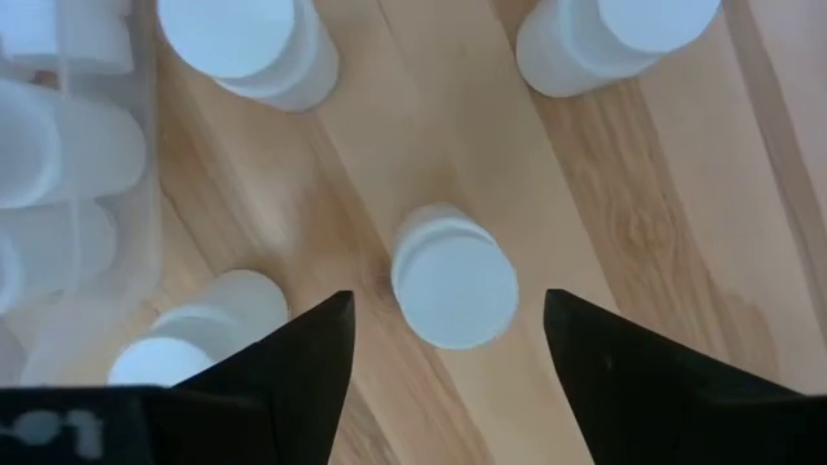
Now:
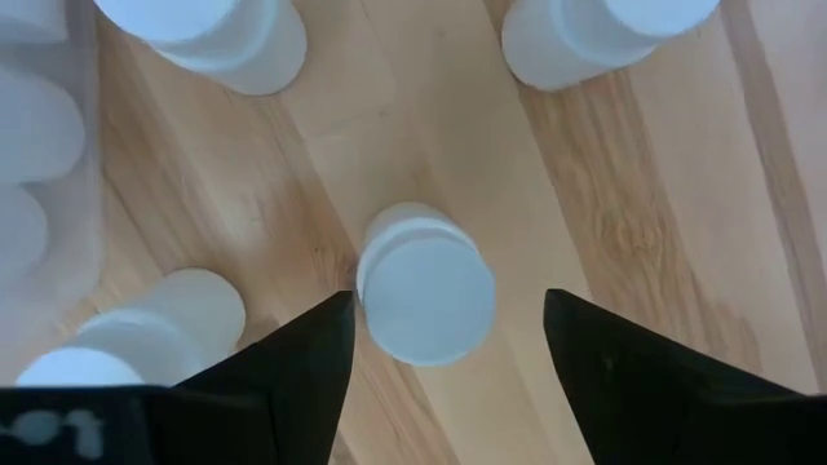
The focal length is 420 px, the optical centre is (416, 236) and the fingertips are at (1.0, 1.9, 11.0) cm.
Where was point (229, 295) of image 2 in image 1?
[273, 293]
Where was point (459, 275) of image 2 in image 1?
[485, 269]
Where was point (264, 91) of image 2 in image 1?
[302, 107]
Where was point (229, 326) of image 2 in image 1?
[272, 321]
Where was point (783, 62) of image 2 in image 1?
[787, 64]
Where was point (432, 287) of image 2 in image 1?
[460, 279]
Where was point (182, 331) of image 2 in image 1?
[238, 324]
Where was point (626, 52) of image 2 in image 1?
[628, 64]
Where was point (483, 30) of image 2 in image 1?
[499, 44]
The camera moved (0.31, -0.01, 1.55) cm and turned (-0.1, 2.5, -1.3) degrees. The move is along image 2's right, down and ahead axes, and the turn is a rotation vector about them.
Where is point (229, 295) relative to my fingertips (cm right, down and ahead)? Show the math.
In image 1: (273, 293)
Lens distortion: small
Without the rotation = (273, 293) rotated by (0.1, -2.5, 1.3) degrees = (251, 290)
Shift in x = 251 - 229 = 22 px
Pixels from centre = 251 - 416 = -165 px
Depth = (focal length * move right - pixels from centre * move ahead) / shift = (420 * 0.31 - (-165) * 1.55) / 22 = (130.2 - (-255.75)) / 22 = 385.95 / 22 = 17.5 cm
Right of the camera = (x - centre x) * depth / focal length = (229 - 416) * 17.5 / 420 = -7.8 cm
Down from the camera = (y - centre y) * depth / focal length = (295 - 236) * 17.5 / 420 = 2.5 cm
Offset = (right, down, depth) - fingertips = (-7.8, 2.5, 17.5) - (1.0, 1.9, 11.0) = (-8.8, 0.6, 6.5) cm
Is that point where the fingertips would close? no
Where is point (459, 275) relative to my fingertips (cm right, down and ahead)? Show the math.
In image 1: (485, 269)
Lens distortion: small
Without the rotation = (485, 269) rotated by (0.1, -2.5, 1.3) degrees = (466, 269)
Shift in x = 466 - 459 = 7 px, too small to triangulate
Depth by eye: about 10.9 cm
Right of the camera = (x - centre x) * depth / focal length = (459 - 416) * 10.9 / 420 = 1.1 cm
Down from the camera = (y - centre y) * depth / focal length = (275 - 236) * 10.9 / 420 = 1.0 cm
Offset = (right, down, depth) - fingertips = (1.1, 1.0, 10.9) - (1.0, 1.9, 11.0) = (0.1, -0.9, -0.1) cm
Is that point where the fingertips would close? yes
